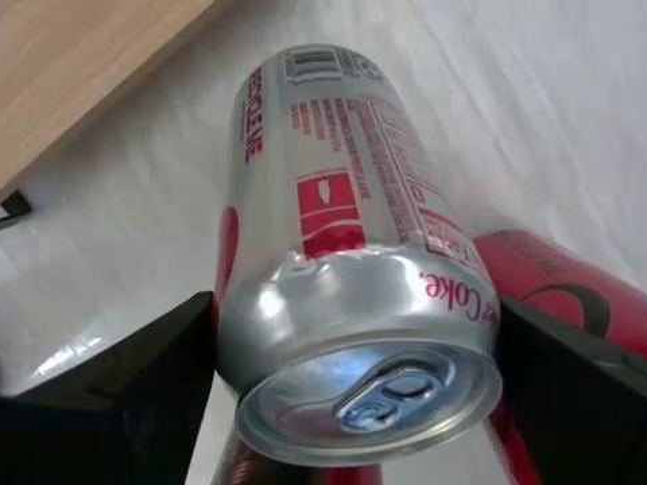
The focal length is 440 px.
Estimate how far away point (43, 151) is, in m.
0.143
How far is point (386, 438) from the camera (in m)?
0.096
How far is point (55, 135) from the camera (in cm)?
14.1
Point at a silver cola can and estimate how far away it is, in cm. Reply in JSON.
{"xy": [360, 307], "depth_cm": 7.6}
